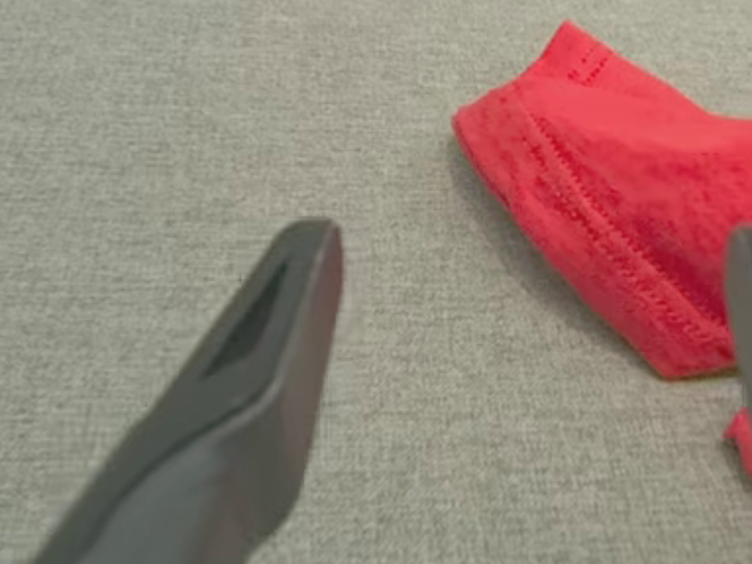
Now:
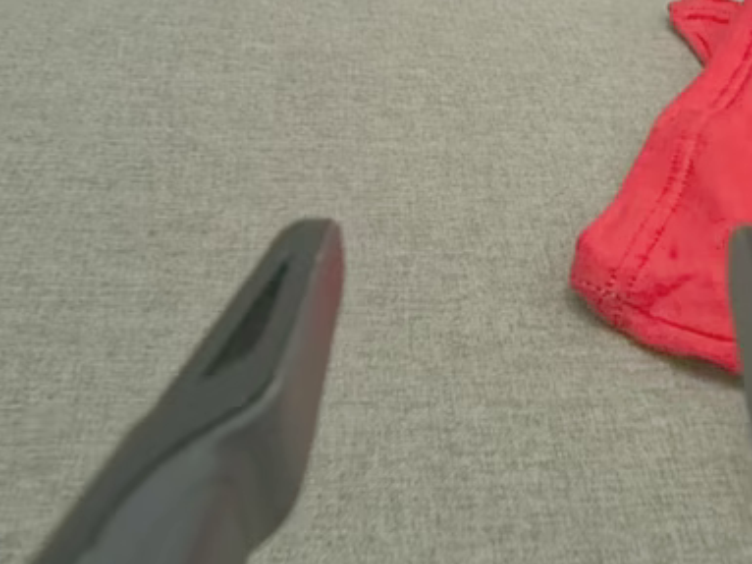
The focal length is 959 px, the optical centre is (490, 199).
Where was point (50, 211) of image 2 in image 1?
[58, 198]
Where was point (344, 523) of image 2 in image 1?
[383, 550]
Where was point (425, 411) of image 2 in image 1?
[468, 423]
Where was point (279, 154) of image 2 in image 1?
[304, 136]
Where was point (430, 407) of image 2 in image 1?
[475, 419]
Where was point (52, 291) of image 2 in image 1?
[60, 287]
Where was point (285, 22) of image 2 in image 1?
out of view
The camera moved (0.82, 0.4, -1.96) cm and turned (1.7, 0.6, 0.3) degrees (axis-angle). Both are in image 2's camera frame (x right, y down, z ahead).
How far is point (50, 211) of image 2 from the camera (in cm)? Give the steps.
In image 1: (58, 198)
Lens distortion: small
With the camera's turn undone = (58, 198) rotated by (-1.7, -0.6, -0.3) degrees = (46, 229)
Parallax in y = 229 - 211 = 18 px
Pixels from centre = 229 - 199 = 30 px
Depth = (focal length * move down - pixels from centre * move ahead) / parallax = (959 * 0.4 - 30 * (-1.96)) / 18 = (383.6 - (-58.8)) / 18 = 442.4 / 18 = 24.6 cm
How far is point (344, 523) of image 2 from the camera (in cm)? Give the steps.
In image 1: (383, 550)
Lens distortion: small
With the camera's turn undone = (383, 550) rotated by (-1.7, -0.6, -0.3) degrees = (373, 584)
Parallax in y = 584 - 523 = 61 px
Pixels from centre = 584 - 199 = 385 px
Depth = (focal length * move down - pixels from centre * move ahead) / parallax = (959 * 0.4 - 385 * (-1.96)) / 61 = (383.6 - (-754.6)) / 61 = 1138.2 / 61 = 18.7 cm
